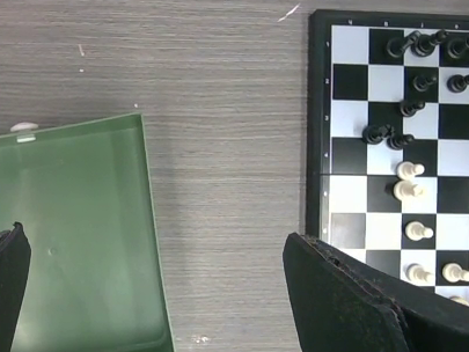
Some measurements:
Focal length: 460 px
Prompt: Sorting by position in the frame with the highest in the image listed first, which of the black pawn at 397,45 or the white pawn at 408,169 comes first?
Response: the black pawn

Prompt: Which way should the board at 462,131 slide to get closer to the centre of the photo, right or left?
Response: left

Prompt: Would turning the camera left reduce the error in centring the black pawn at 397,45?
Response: no

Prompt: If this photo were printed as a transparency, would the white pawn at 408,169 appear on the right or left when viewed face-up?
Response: right

